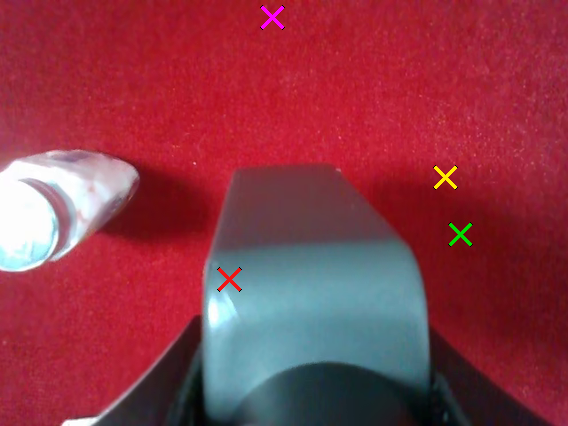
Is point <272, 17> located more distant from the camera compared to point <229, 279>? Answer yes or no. Yes.
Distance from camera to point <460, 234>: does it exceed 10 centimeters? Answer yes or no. Yes.
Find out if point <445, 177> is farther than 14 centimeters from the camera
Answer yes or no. Yes.
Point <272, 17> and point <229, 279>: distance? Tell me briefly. They're about 18.9 centimeters apart.
